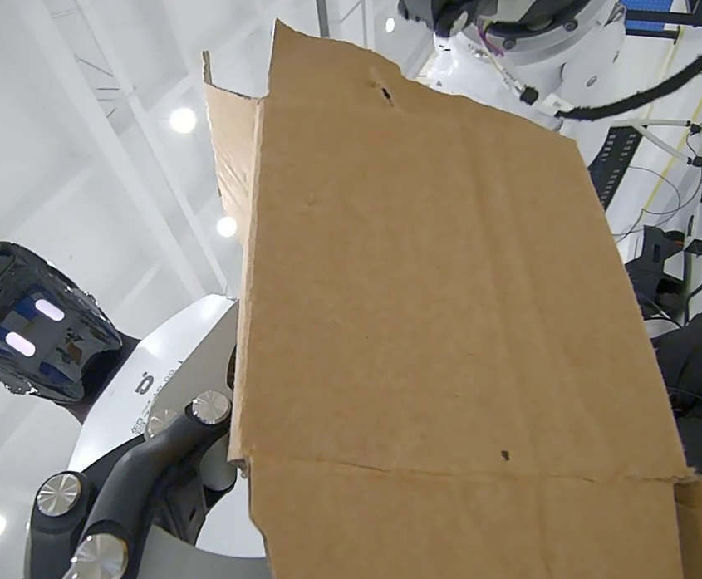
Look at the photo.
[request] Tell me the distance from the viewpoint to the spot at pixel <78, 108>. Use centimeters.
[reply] About 276.4 centimeters from the camera.
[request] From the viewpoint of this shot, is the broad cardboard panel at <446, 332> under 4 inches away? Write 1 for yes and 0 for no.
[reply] 1
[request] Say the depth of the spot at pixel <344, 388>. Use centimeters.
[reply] Looks like 6.3 centimeters.
